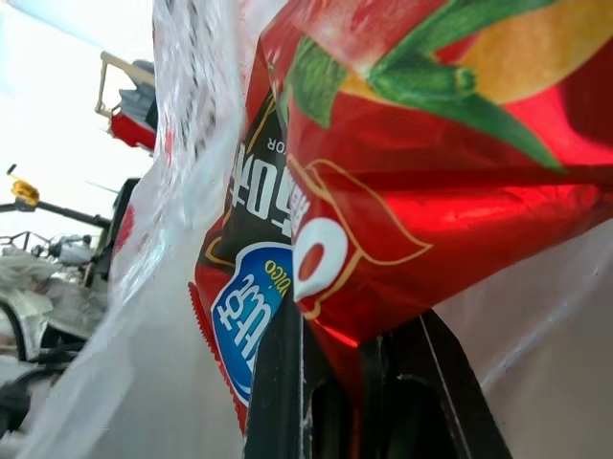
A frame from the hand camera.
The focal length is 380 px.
From the packet at pixel (383, 191) to the spot at pixel (387, 362) it is 2.8 centimeters.
Comparing the packet at pixel (383, 191) with the spot at pixel (242, 195), the object at greater depth is the spot at pixel (242, 195).
The spot at pixel (246, 317) lies at a distance from the spot at pixel (242, 195) of about 3.6 centimeters.
The distance from the camera to the spot at pixel (387, 362) comes out to 6.2 centimeters.
The Euclidean distance from the spot at pixel (571, 231) to the spot at pixel (418, 303) measures 2.5 centimeters.
Taking depth into account, the spot at pixel (231, 286) and the spot at pixel (229, 372) are 2.5 centimeters apart.
Looking through the camera, the spot at pixel (418, 303) is about 5.9 centimeters away.
